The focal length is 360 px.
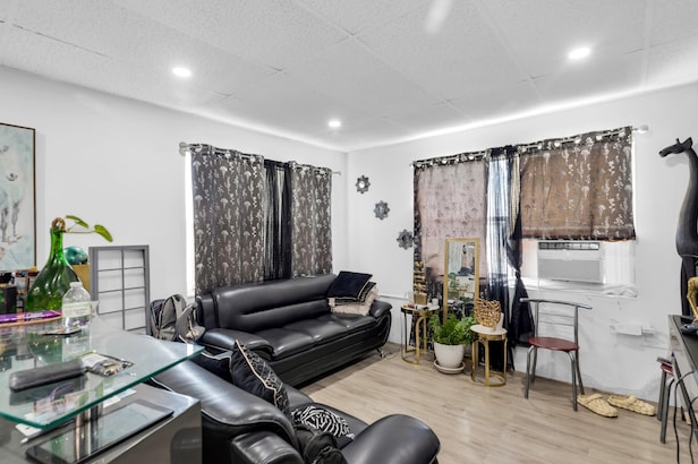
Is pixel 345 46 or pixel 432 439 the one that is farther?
pixel 345 46

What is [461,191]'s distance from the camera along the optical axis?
4.11 metres

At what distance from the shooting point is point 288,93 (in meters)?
3.00

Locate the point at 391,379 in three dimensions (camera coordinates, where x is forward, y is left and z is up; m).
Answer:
(3.59, -0.43, -1.49)

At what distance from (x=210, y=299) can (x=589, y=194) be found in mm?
3692

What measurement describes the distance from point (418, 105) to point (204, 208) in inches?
90.5

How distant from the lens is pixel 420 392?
331 centimetres

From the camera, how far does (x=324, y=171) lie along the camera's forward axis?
481 centimetres

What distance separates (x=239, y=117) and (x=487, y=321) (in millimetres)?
3226

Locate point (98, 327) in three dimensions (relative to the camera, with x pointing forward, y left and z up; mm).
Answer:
(1233, 878, -335)

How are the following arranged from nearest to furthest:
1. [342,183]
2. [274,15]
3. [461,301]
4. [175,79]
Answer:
[274,15] < [175,79] < [461,301] < [342,183]

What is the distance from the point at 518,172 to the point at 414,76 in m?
1.72

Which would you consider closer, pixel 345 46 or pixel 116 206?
pixel 345 46

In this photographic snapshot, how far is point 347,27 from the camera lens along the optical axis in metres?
2.02

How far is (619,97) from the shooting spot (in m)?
3.18

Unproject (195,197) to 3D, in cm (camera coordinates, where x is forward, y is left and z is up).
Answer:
(346, 150, 34)

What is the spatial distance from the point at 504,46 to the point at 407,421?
2.26 meters

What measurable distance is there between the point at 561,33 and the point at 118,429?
274 cm

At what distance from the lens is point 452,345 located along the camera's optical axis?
12.1 ft

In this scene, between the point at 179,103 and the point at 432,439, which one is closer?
the point at 432,439

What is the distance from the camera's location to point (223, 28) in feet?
6.58

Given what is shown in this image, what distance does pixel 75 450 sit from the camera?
757mm

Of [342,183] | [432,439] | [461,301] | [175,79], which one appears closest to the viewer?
[432,439]
